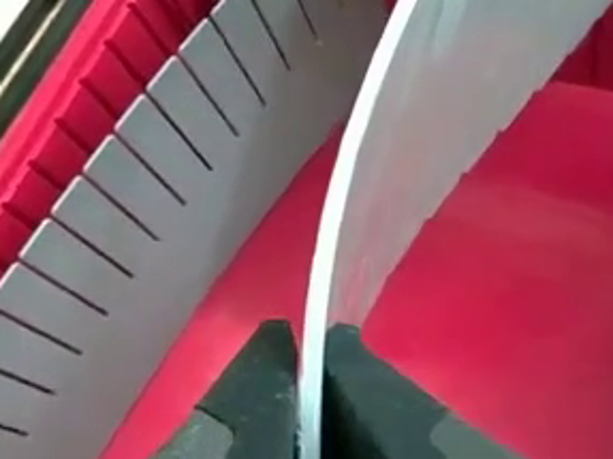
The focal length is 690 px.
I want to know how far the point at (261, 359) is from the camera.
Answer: 9.1 cm.
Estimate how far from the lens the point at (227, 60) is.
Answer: 47.2 cm.
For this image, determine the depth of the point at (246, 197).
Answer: 53.2 cm.
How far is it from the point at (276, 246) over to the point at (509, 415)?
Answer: 20.4 cm.
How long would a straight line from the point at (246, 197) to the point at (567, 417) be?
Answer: 26.4 cm.
